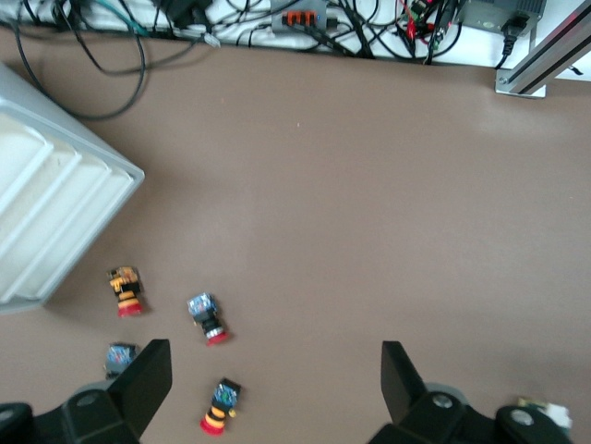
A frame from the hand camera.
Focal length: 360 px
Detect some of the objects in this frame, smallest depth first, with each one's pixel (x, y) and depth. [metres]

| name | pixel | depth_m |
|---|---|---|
| white plastic bin | [61, 184] | 0.472 |
| small toy figure | [225, 396] | 0.546 |
| small toy figure | [203, 309] | 0.561 |
| small toy figure | [119, 356] | 0.564 |
| small toy figure | [124, 280] | 0.571 |

